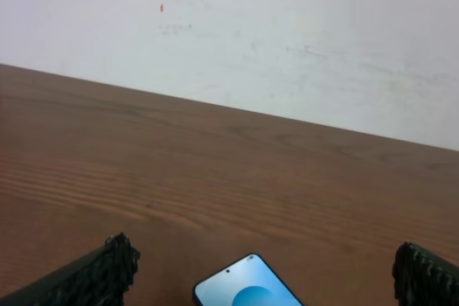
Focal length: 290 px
- distance left right from fingers to the phone?
- left 1.6 centimetres
- What distance along the pointing axis separates the jaws from the phone?
- 10.5 centimetres
- Quick one: in the hand's frame, is the phone up or down from the tool line, and how far?
- down 14.6 centimetres
